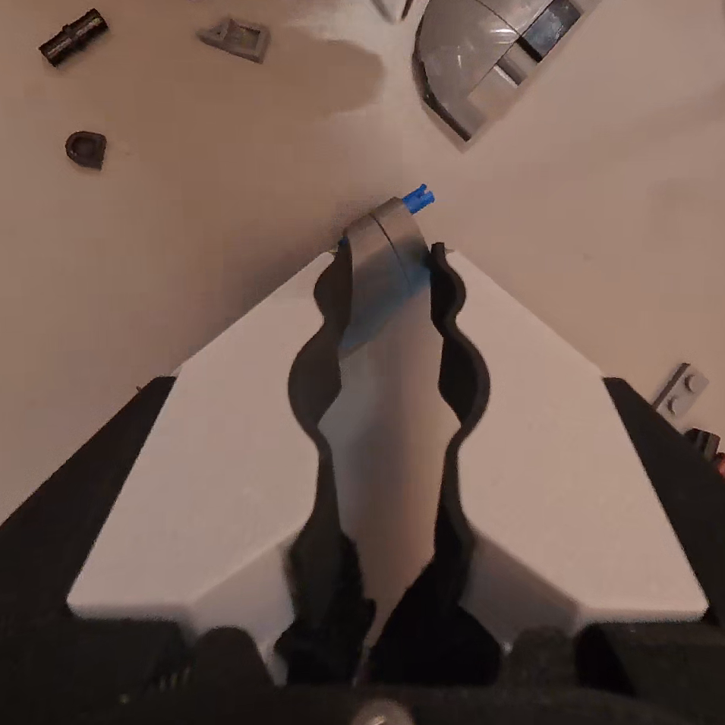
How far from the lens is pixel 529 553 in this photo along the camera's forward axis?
69 millimetres

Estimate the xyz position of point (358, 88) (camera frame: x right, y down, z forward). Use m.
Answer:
(-0.001, -0.072, 0.154)

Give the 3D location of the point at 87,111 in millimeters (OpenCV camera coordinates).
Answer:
(-66, -61, 145)

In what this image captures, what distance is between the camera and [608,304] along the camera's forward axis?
16.7cm

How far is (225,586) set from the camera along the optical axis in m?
0.07

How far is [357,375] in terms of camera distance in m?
0.16

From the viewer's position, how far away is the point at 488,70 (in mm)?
151

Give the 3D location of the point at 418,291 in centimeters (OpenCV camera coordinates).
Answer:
(1.5, -1.9, 15.6)

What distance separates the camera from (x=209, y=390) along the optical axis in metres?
0.09

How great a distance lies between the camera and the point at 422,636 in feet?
0.54

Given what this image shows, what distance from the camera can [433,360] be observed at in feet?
0.53

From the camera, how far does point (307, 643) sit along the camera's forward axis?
16.0cm
